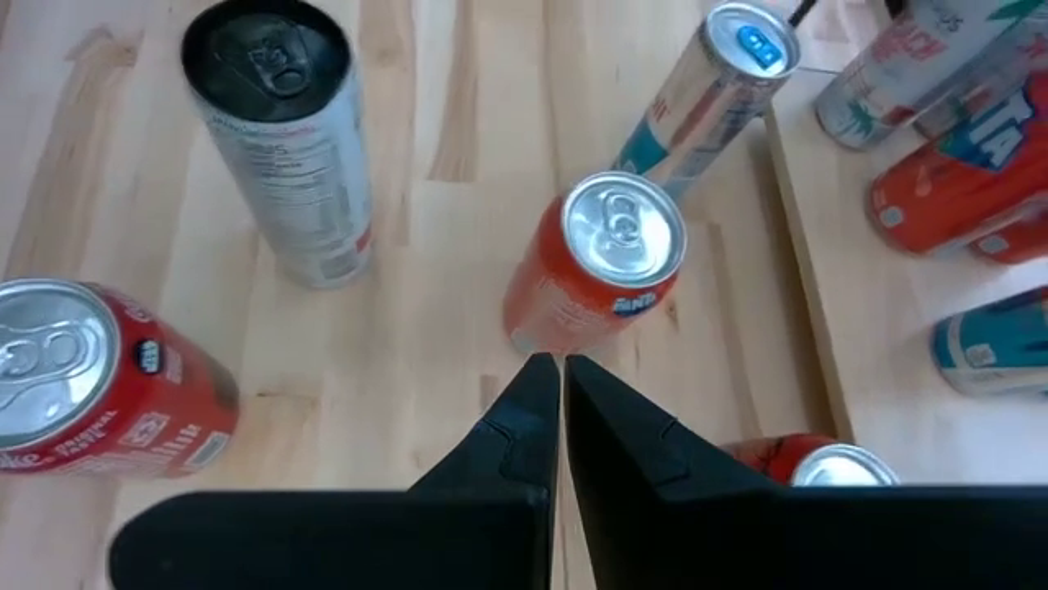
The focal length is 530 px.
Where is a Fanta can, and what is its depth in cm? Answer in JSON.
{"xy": [966, 186], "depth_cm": 29.1}
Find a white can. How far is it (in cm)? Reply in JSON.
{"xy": [267, 54], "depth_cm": 18.0}
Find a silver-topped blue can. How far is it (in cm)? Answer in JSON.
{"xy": [991, 338], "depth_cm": 28.8}
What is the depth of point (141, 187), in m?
0.311
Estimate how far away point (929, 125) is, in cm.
38.5
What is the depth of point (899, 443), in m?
0.298
